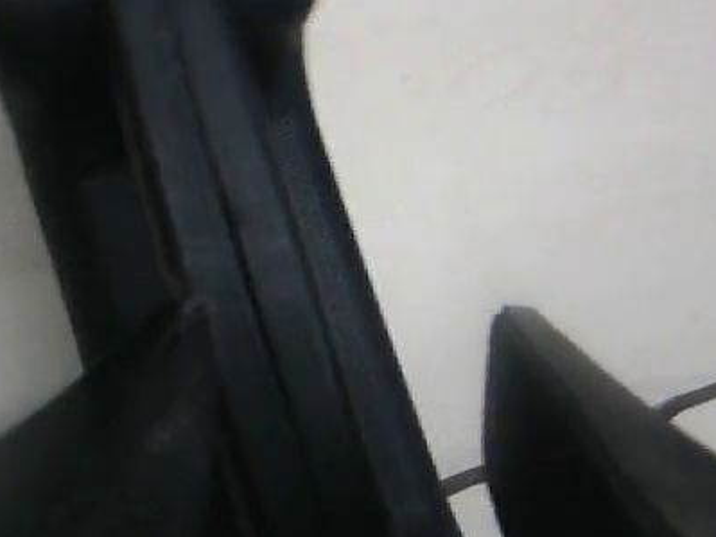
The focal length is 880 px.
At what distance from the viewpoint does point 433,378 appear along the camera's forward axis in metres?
0.386

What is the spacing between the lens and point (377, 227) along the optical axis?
385mm

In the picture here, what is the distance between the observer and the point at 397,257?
0.387 m

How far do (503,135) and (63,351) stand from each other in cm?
22.2

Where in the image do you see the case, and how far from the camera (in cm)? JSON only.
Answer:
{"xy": [169, 142], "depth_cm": 12.4}

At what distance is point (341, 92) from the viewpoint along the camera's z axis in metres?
0.388

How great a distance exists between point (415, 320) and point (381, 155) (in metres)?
0.074

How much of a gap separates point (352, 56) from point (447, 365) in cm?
14.4

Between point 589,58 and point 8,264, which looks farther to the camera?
point 589,58

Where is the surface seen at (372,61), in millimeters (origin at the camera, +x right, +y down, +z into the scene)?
(7, -94, 397)

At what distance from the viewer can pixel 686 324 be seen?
45.2 cm

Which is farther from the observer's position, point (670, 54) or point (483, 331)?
point (670, 54)

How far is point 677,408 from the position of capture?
0.440 metres

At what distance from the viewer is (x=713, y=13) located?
0.499m

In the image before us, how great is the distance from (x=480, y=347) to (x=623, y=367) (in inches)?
3.16

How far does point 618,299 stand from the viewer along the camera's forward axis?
0.436 meters

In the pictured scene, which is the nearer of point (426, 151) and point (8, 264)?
point (8, 264)

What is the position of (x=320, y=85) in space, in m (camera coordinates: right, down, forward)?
(-0.017, -0.081, 0.384)
